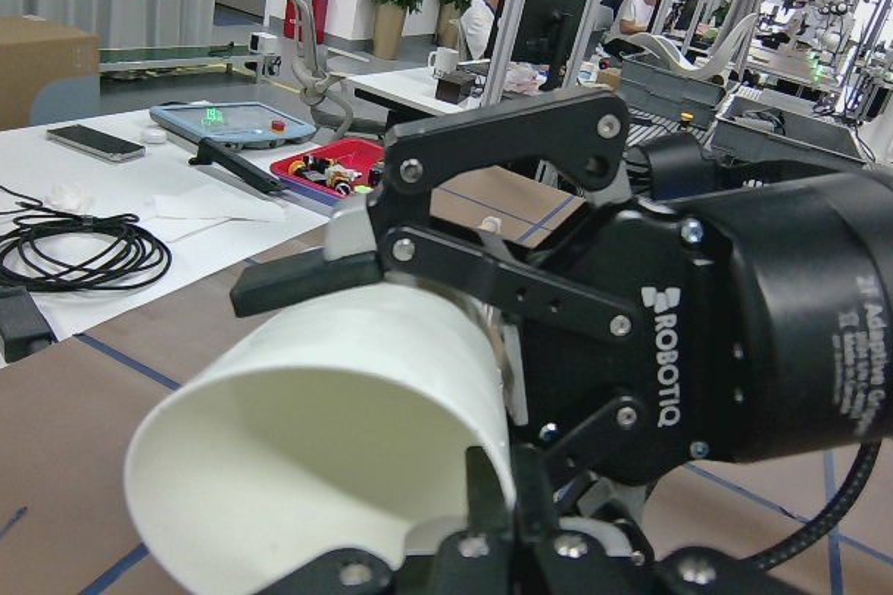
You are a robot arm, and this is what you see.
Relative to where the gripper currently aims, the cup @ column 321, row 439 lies 2.0 inches left and 0.1 inches up.
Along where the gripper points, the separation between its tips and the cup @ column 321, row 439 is 0.9 inches.
